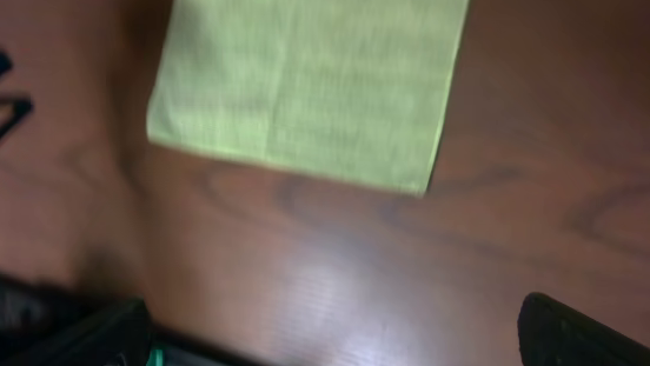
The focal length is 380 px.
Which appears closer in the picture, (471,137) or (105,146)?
(471,137)

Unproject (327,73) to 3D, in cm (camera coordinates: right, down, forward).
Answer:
(0.3, -9.7, 33.8)

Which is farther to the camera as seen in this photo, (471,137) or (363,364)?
(363,364)

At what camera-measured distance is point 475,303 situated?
0.944ft

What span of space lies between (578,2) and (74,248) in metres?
0.56

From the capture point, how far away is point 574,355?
0.243ft

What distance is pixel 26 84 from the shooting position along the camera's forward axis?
50.9cm

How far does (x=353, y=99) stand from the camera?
32.8cm

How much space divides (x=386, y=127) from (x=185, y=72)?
8.94 inches

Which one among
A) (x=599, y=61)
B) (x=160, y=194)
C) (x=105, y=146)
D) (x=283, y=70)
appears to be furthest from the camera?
(x=105, y=146)

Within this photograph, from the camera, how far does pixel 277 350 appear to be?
13.83 inches

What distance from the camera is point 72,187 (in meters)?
0.47

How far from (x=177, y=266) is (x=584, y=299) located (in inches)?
14.27

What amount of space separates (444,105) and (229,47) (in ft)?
0.72

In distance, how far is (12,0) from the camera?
52.7 centimetres

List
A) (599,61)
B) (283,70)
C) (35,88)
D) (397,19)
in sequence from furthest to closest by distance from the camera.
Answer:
1. (35,88)
2. (283,70)
3. (397,19)
4. (599,61)

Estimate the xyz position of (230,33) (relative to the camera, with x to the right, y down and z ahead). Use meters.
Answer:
(-0.094, -0.149, 0.381)

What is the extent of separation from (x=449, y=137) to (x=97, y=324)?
27.2 cm

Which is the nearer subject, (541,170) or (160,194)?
(541,170)

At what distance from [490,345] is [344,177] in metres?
0.17

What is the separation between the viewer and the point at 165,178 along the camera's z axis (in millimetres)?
410

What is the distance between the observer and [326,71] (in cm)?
33.9

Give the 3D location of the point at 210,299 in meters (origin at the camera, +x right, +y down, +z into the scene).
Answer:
(-0.115, 0.116, 0.382)
